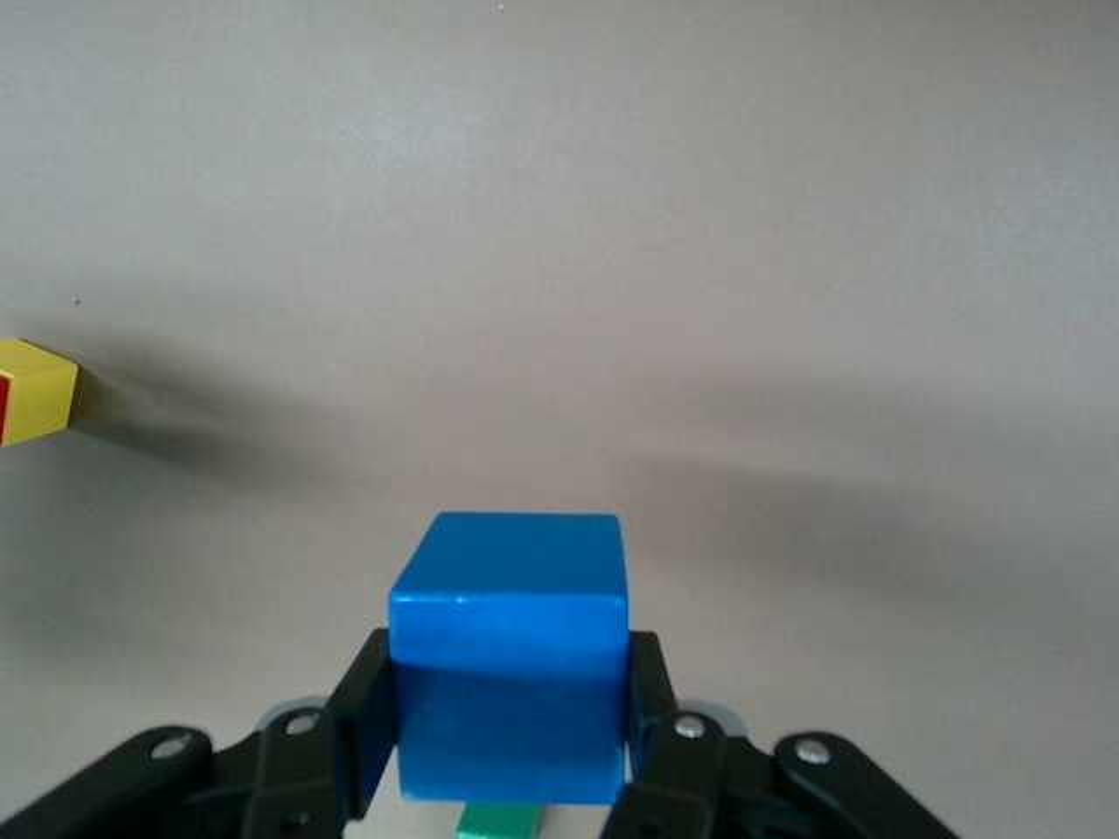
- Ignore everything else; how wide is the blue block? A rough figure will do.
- 5 cm
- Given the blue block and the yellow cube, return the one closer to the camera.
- the blue block
